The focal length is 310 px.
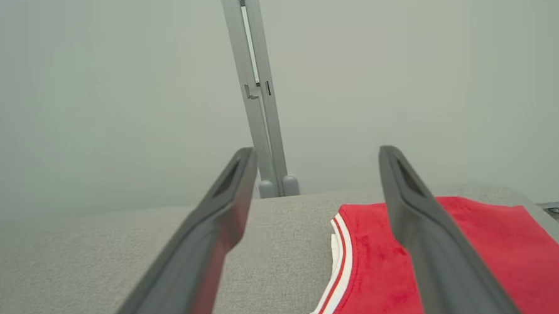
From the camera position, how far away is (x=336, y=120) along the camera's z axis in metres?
0.582

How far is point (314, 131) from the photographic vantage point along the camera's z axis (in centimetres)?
59.3

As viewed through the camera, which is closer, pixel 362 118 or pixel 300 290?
pixel 300 290

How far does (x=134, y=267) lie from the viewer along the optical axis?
1.274 feet

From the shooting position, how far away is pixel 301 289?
31.6 cm

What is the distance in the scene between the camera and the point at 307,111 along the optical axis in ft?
1.881

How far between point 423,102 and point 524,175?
13.08 inches

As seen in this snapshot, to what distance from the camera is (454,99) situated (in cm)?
56.4

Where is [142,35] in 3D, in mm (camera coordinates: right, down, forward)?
(-225, -201, 510)

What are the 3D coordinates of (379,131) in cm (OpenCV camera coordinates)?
(19.8, -5.1, 59.3)

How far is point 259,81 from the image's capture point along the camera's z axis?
0.544 metres

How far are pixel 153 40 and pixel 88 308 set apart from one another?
0.390 meters

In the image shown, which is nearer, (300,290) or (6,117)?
(300,290)

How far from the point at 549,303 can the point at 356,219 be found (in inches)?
6.74

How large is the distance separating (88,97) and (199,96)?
199mm

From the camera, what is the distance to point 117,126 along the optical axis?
0.595m

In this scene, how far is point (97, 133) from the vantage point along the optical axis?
1.985 feet

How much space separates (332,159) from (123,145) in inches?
16.00

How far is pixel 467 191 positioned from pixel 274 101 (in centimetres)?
34.9

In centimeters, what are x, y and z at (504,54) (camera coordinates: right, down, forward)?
(42.1, -19.0, 52.4)

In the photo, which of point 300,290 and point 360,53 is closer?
point 300,290
